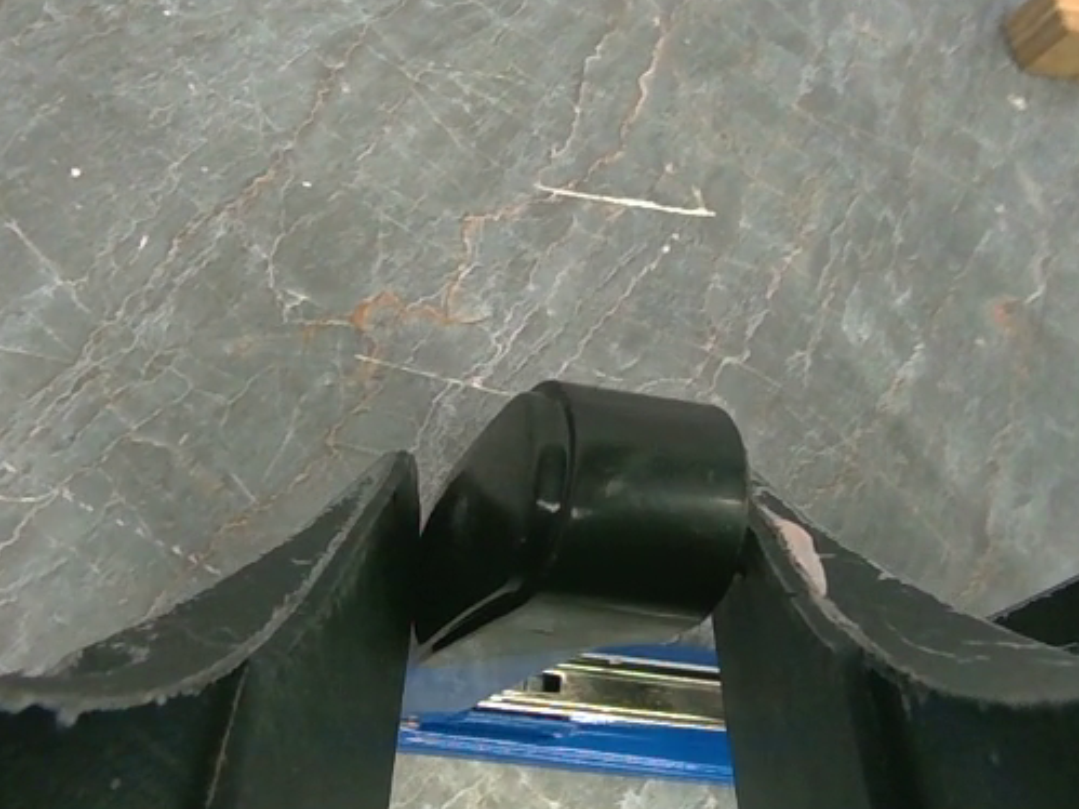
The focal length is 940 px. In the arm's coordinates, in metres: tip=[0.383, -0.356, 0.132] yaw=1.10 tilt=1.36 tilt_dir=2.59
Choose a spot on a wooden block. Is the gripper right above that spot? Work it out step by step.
Wooden block: at (1075, 31)
Where the gripper would land: (564, 476)
Error right in the image ≈ 0.281 m
Error up in the image ≈ 0.275 m
Image right, in the arm's axes = (cos(yaw), sin(yaw)) = (cos(1.10), sin(1.10)) = (0.454, 0.891)
Image up, in the arm's axes = (-sin(yaw), cos(yaw)) = (-0.891, 0.454)
Move = error right × image right + error up × image up = 0.281 × (0.454, 0.891) + 0.275 × (-0.891, 0.454) = (-0.117, 0.375) m
Target = tip + move = (0.383, -0.356) + (-0.117, 0.375) = (0.266, 0.019) m
Length of the move = √((-0.117)² + 0.375²) = 0.393 m
Lined up (within 0.02 m)? 0.393 ≥ 0.02, so no
